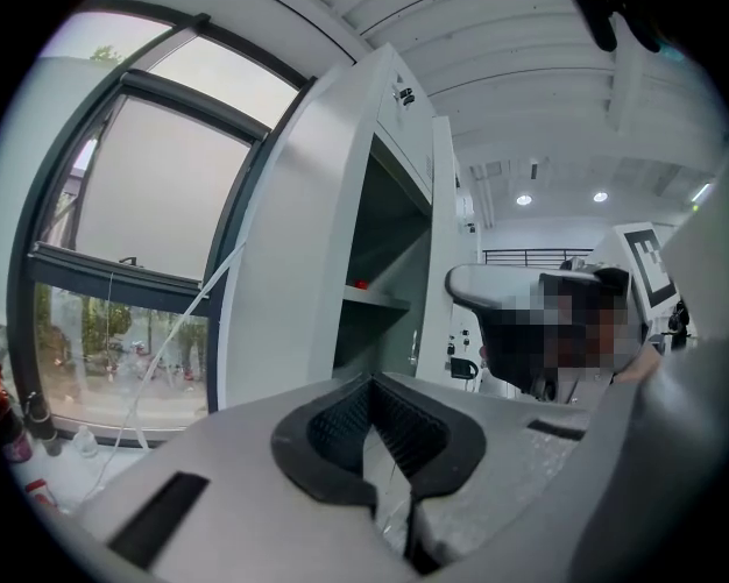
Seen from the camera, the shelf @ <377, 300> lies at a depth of 0.308 meters.
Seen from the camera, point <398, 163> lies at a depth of 0.247 meters.
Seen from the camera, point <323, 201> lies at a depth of 0.173 meters.
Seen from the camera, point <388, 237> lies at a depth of 0.486 meters.
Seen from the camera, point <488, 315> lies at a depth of 0.115 meters.
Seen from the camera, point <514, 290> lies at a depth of 0.091 meters.
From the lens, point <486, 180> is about 3.942 meters away.
